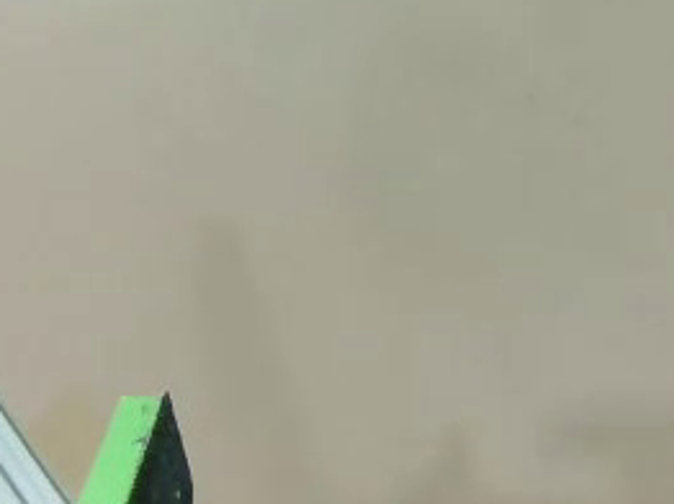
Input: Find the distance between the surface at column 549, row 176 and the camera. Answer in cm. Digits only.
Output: 43.9
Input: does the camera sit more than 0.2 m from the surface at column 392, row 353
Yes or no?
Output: yes
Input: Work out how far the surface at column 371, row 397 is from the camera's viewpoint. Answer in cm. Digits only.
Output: 43.9
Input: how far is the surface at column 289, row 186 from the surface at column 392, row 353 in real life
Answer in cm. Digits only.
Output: 10.1
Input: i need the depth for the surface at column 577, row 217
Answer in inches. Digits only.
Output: 17.0
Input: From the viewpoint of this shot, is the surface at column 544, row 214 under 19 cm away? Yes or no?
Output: no
